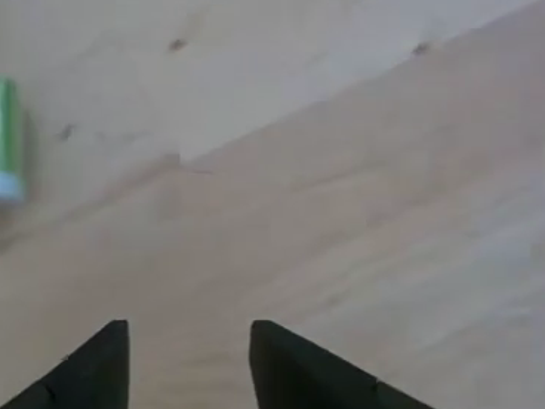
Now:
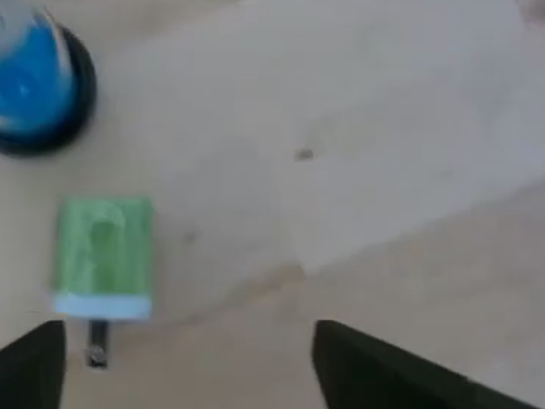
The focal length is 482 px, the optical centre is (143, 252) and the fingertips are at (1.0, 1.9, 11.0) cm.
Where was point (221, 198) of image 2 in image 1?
[95, 91]
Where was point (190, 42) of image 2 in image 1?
out of view
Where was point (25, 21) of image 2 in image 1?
out of view
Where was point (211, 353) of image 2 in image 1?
[93, 248]
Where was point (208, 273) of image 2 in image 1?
[85, 168]
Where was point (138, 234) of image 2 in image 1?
[2, 109]
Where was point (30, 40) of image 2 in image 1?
out of view
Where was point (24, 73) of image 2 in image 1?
out of view
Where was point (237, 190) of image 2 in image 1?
[111, 83]
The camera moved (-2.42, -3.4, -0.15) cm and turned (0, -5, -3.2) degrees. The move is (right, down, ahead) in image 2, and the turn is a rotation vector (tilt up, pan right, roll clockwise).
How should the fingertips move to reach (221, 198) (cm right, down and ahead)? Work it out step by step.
In image 1: (95, 91)
Lens distortion: small
Without the rotation = (95, 91) rotated by (0, 5, 3.2) degrees = (146, 90)
Parallax in y = 90 − 198 = -108 px
Pixels from centre = 90 − 252 = -162 px
Depth = (focal length × move down − pixels from centre × move ahead) ÷ parallax = (482 × (-3.4) − (-162) × (-0.15)) ÷ (-108) = (-1638.8 − 24.3) ÷ (-108) = -1663.1 ÷ (-108) = 15.4 cm
Right of the camera = (x − centre x) × depth ÷ focal length = (221 − 143) × 15.4 ÷ 482 = 2.5 cm
Down from the camera = (y − centre y) × depth ÷ focal length = (198 − 252) × 15.4 ÷ 482 = -1.7 cm
Offset = (right, down, depth) − fingertips = (2.5, -1.7, 15.4) − (1.0, 1.9, 11.0) = (1.5, -3.6, 4.4) cm
Is that point where the fingertips would close? no
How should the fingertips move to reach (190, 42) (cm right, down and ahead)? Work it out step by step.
In image 1: out of view, so can't triangulate
Depth by eye ≈ 15.4 cm
Right of the camera = (x − centre x) × depth ÷ focal length = (190 − 143) × 15.4 ÷ 482 = 1.5 cm
Down from the camera = (y − centre y) × depth ÷ focal length = (42 − 252) × 15.4 ÷ 482 = -6.7 cm
Offset = (right, down, depth) − fingertips = (1.5, -6.7, 15.4) − (1.0, 1.9, 11.0) = (0.5, -8.6, 4.4) cm
Is that point where the fingertips would close? no
